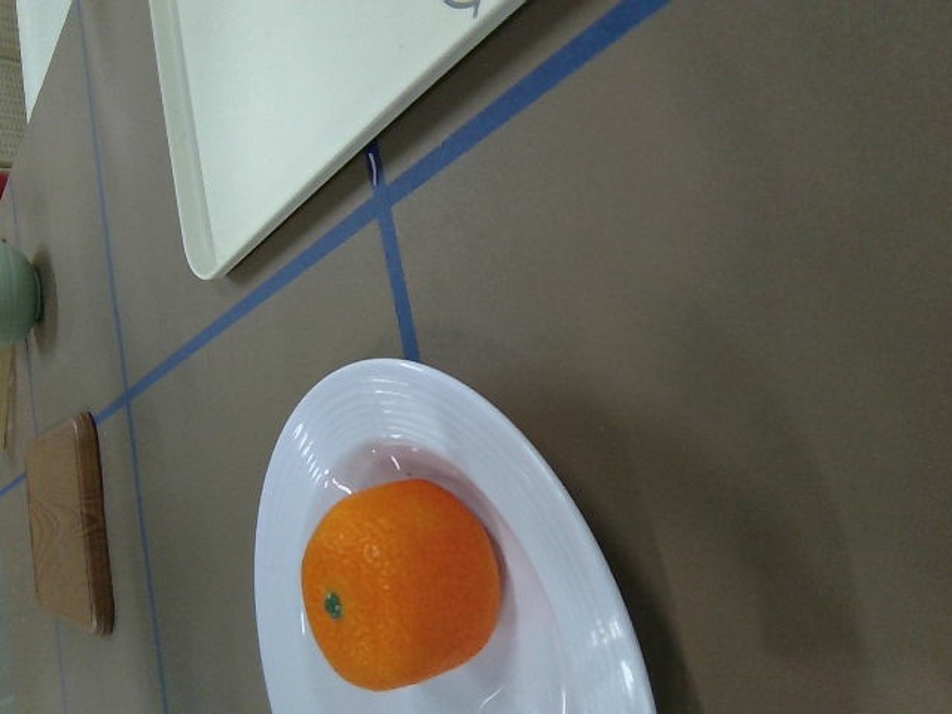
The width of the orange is 6.4 cm.
